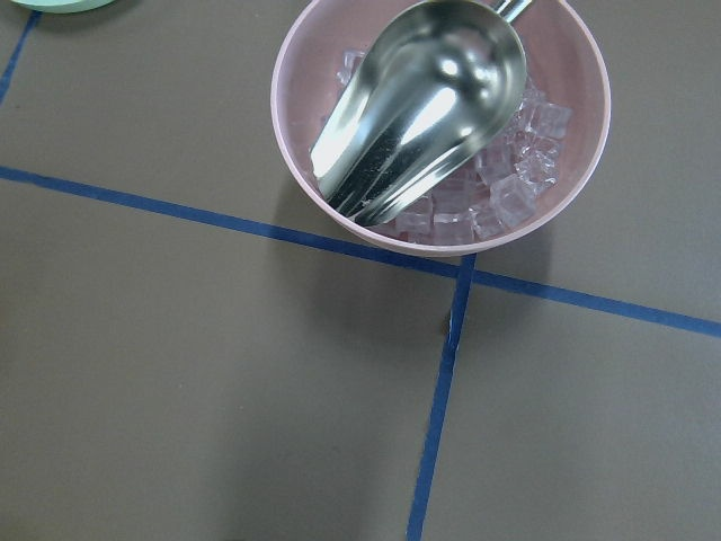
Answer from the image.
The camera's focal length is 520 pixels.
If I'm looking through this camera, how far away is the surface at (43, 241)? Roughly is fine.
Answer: The camera is 39 centimeters from the surface at (43, 241).
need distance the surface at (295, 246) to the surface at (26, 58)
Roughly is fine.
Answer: Roughly 29 centimeters.
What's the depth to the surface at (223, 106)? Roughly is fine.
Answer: The depth is 42 centimeters.
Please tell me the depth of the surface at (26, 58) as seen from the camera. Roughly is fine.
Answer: 43 centimeters, roughly.
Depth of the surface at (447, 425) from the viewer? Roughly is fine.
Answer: Approximately 35 centimeters.
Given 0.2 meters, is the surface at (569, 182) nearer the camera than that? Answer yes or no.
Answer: No
